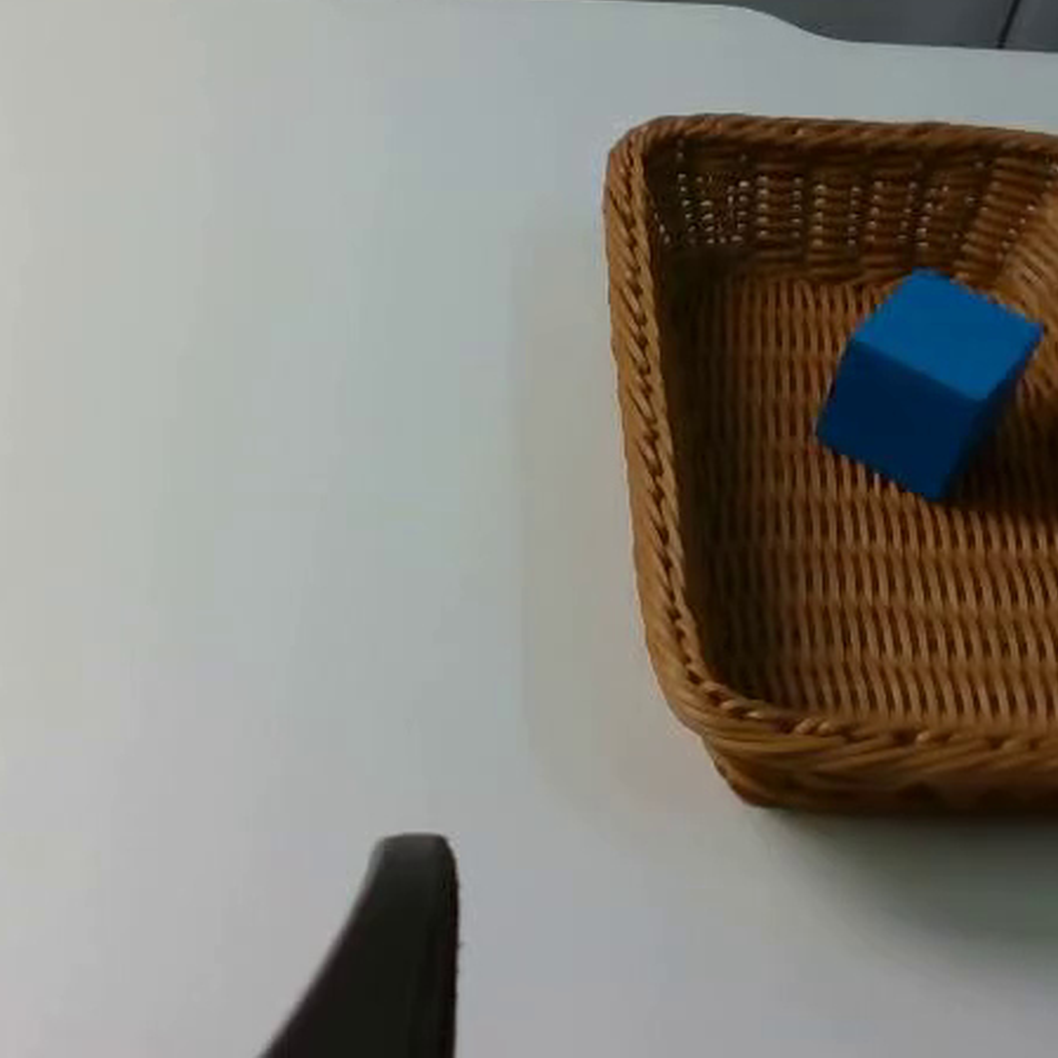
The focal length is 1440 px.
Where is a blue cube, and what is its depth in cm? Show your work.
Pixel: (929, 382)
Endpoints: (877, 469), (972, 290)
Apparent size = sqrt((972 - 877)**2 + (469 - 290)**2) = 203 px
Actual size ~ 7.0 cm
Depth = focal length * actual size / apparent size = 1440 * 7.0 / 203 = 49.7 cm
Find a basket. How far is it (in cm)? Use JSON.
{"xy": [894, 611], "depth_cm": 48.7}
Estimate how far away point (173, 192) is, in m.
0.643
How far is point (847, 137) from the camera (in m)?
0.575
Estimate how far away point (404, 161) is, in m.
0.665
